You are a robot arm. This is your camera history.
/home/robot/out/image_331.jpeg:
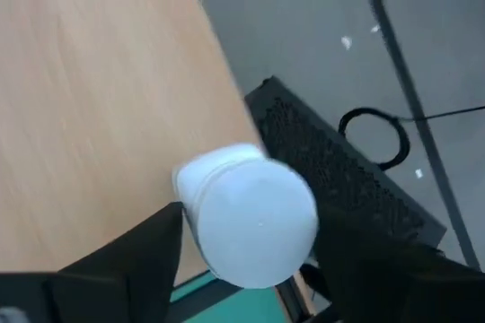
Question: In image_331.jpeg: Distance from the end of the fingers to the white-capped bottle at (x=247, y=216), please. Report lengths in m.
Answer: 0.017 metres

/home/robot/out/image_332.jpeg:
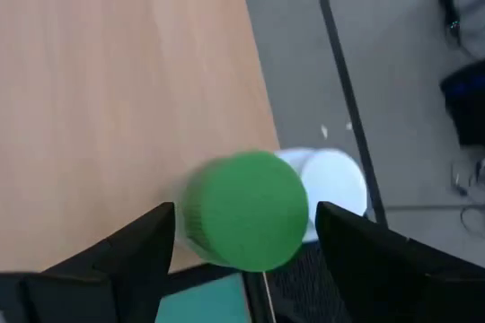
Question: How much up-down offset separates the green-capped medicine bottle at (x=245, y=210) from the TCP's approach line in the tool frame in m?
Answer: up 0.003 metres

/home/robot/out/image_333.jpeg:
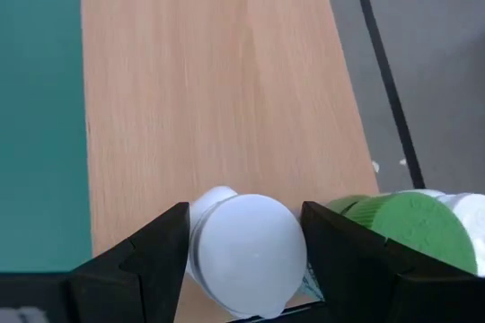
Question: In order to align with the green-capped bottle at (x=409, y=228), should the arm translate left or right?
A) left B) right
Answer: B)

